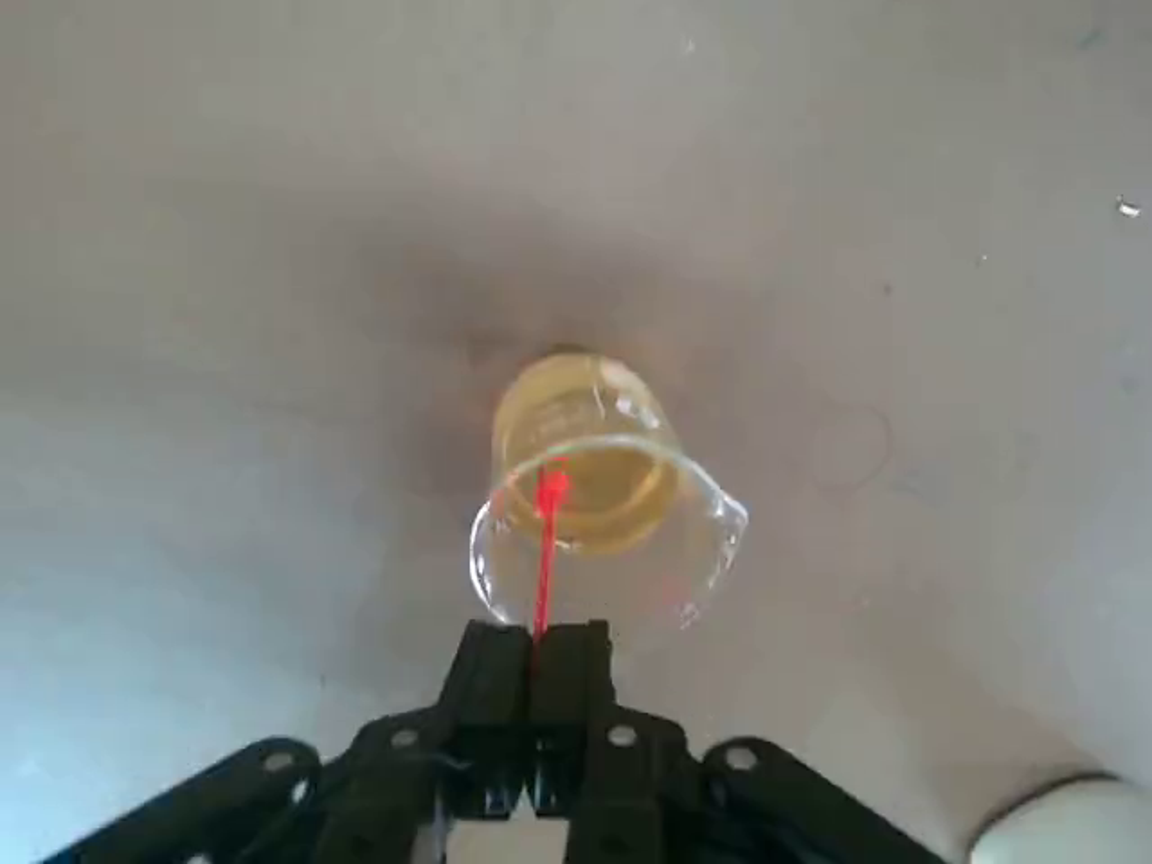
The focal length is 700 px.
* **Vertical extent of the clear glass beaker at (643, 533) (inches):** 3.7
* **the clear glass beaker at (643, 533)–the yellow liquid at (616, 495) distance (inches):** 0.9
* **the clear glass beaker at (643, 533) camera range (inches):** 10.4
